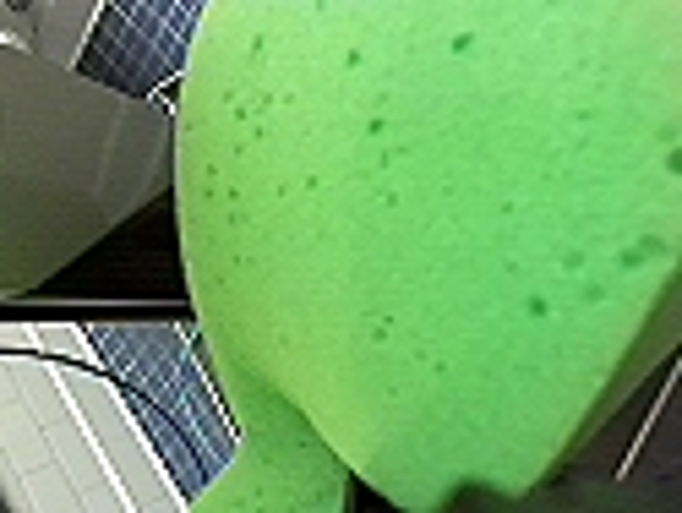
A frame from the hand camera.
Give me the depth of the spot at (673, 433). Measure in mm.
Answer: 364
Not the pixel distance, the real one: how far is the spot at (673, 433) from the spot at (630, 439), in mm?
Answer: 42
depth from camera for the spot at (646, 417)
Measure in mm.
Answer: 350
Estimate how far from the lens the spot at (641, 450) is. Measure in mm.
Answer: 370
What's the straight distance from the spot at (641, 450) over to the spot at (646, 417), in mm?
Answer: 39
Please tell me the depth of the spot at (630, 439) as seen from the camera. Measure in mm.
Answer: 352
